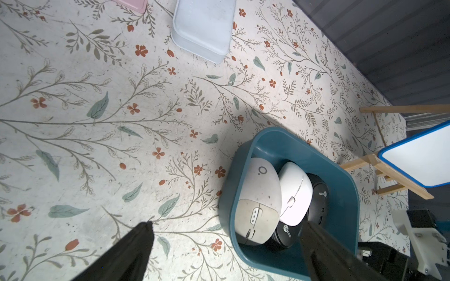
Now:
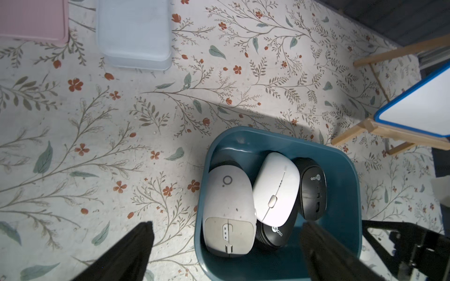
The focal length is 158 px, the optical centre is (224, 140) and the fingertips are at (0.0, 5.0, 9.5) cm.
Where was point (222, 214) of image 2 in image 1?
[255, 198]
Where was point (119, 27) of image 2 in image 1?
[194, 15]
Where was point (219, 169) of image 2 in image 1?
[255, 160]
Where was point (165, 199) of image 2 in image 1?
[194, 176]
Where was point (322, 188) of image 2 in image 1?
[326, 205]
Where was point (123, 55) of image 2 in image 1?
[192, 40]
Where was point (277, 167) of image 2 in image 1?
[296, 174]
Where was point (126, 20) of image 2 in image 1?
[200, 12]
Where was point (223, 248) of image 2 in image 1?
[245, 232]
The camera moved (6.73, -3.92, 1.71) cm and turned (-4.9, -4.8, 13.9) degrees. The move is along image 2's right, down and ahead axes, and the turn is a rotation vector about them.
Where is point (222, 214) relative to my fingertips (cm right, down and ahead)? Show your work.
In image 1: (255, 198)
Lens distortion: small
Without the rotation = (255, 198) rotated by (4.9, 4.8, -13.9) degrees = (279, 174)
Shift in x = 279 - 222 = 57 px
Pixels from centre = 279 - 224 = 55 px
Depth = (focal length * move right - pixels from centre * move ahead) / shift = (158 * 6.73 - 55 * 1.71) / 57 = (1063.34 - 94.05) / 57 = 969.29 / 57 = 17.0 cm
Right of the camera: about -0.2 cm
Down from the camera: about 7.4 cm
From the fingertips = (right, down, depth) - fingertips = (-0.2, 7.4, 17.0) - (0.0, 5.0, 9.5) = (-0.2, 2.4, 7.5) cm
Between the fingers? no
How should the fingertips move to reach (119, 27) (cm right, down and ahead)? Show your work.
In image 1: (194, 15)
Lens distortion: small
Without the rotation = (194, 15) rotated by (4.9, 4.8, -13.9) degrees = (174, 5)
Shift in x = 174 - 119 = 55 px
Pixels from centre = 174 - 224 = -50 px
Depth = (focal length * move right - pixels from centre * move ahead) / shift = (158 * 6.73 - (-50) * 1.71) / 55 = (1063.34 - (-85.5)) / 55 = 1148.84 / 55 = 20.9 cm
Right of the camera: about -14.0 cm
Down from the camera: about -14.1 cm
From the fingertips = (right, down, depth) - fingertips = (-14.0, -14.1, 20.9) - (0.0, 5.0, 9.5) = (-14.0, -19.1, 11.4) cm
Between the fingers? no
